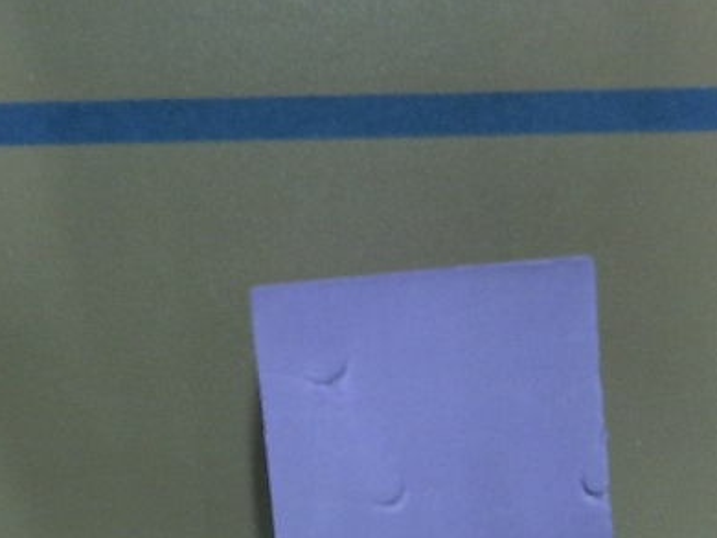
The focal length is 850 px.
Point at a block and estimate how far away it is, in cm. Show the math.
Pixel: (432, 397)
Opposite edges: (267, 452), (604, 421)
Size in pixels = √((604 - 267)² + (452 - 421)²) = 338 px
Real size ≈ 6.1 cm
Depth = focal length · real size / size in pixels = 850 · 6.1 / 338 = 15.3 cm
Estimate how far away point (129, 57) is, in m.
0.202
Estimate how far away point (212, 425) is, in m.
0.213
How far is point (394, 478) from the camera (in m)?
0.153
